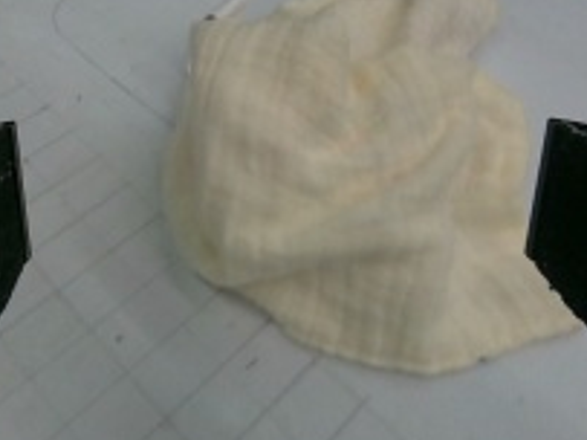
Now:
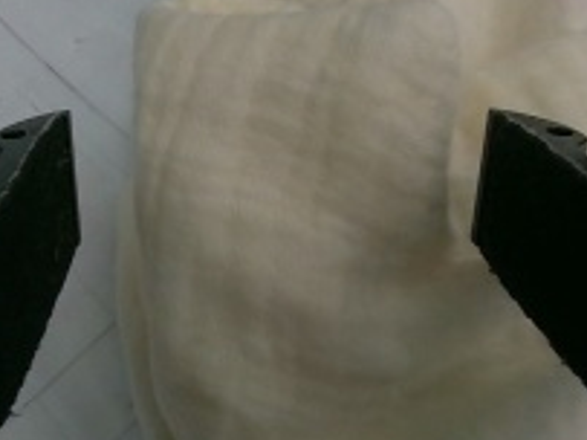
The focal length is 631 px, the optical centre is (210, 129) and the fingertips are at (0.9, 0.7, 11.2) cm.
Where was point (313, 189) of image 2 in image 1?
[280, 96]
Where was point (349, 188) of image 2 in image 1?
[296, 97]
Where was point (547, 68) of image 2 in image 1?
[395, 58]
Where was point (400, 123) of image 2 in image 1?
[322, 66]
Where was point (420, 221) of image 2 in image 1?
[330, 117]
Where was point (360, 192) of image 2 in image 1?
[301, 99]
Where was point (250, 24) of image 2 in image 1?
[250, 25]
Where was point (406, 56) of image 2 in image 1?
[323, 37]
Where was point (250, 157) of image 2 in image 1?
[250, 81]
